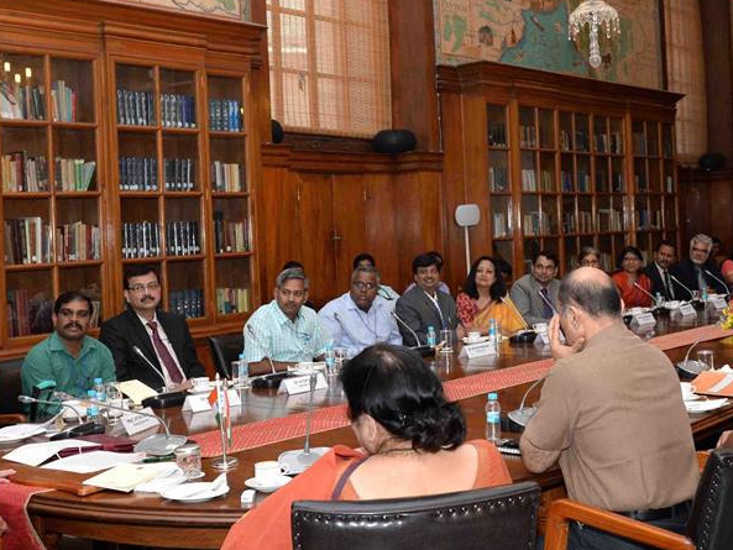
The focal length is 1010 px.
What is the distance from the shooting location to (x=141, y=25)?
6.42 metres

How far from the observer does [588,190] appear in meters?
10.5

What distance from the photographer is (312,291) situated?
835 centimetres

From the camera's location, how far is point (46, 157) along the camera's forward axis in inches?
237

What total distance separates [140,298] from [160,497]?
269 centimetres

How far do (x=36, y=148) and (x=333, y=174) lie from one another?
3.09 metres

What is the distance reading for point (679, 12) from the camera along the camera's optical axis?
13.3m

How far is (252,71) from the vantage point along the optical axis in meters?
7.27

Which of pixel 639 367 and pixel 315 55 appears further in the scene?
pixel 315 55

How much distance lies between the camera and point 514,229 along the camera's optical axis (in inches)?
376

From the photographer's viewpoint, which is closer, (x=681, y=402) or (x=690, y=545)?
(x=690, y=545)

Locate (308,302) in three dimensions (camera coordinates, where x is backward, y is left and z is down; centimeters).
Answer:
(-832, 48, 22)

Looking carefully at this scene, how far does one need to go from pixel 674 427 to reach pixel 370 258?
16.1 ft

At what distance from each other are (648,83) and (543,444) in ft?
34.3

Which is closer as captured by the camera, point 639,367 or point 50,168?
point 639,367

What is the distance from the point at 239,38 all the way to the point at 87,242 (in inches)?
74.0

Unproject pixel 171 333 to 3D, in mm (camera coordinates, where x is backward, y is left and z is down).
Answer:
(-5565, 1073, 319)

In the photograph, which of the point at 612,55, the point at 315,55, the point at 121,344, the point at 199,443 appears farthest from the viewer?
the point at 612,55

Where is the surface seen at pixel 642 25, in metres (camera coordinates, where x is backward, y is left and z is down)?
(-12.33, -3.38, -3.06)

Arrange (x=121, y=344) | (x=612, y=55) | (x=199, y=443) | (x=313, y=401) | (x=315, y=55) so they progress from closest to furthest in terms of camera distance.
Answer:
(x=199, y=443) < (x=313, y=401) < (x=121, y=344) < (x=315, y=55) < (x=612, y=55)

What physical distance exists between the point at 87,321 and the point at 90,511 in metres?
2.32

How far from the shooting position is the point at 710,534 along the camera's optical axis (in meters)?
2.34

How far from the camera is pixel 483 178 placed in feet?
30.0
